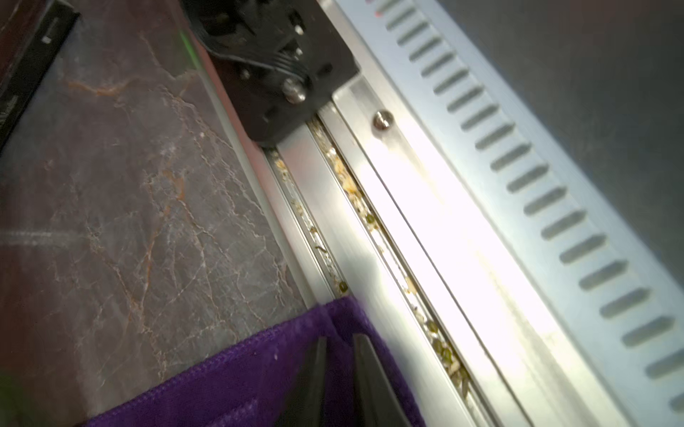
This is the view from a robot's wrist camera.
Input: Is point column 114, row 92 out past 10 cm from the camera? Write 1 for yes and 0 for no.
Output: 1
Input: Find the distance between point column 517, row 48 and the camera.
Output: 11.4 cm
Input: which is nearer, point column 284, row 41 or point column 161, row 91
Output: point column 284, row 41
Input: the camera and point column 596, row 95 less than 17 cm apart? Write 1 for yes and 0 for no.
Output: 1
Input: How far away from the viewer does point column 307, row 195 sit?
Output: 13.3 cm
Input: Work out how far point column 73, row 191 is from the camera's viewpoint.
Output: 18.3 cm
